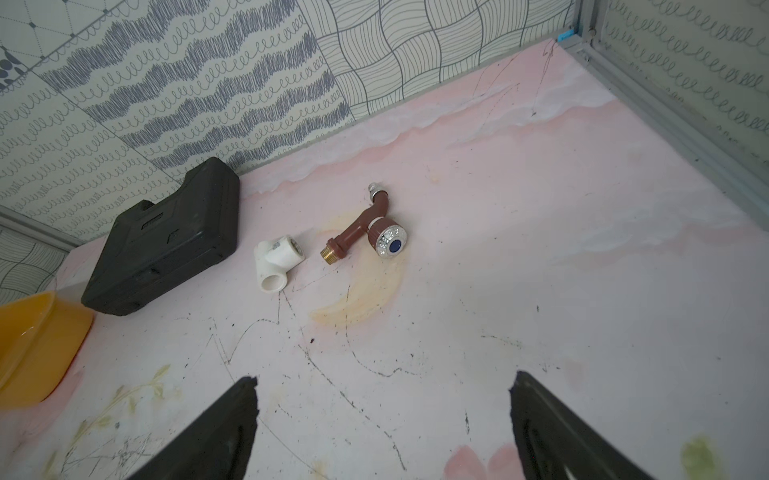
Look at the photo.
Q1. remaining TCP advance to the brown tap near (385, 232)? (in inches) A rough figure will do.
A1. around 8 inches

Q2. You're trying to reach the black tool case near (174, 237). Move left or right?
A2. left

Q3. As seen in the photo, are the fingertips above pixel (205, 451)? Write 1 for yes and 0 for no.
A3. 1

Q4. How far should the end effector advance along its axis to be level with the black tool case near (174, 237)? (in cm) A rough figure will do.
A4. around 28 centimetres

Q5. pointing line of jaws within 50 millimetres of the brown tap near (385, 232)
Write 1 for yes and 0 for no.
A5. 1

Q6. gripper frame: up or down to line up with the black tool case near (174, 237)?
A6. down

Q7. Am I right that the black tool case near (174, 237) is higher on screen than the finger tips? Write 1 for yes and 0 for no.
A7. 1

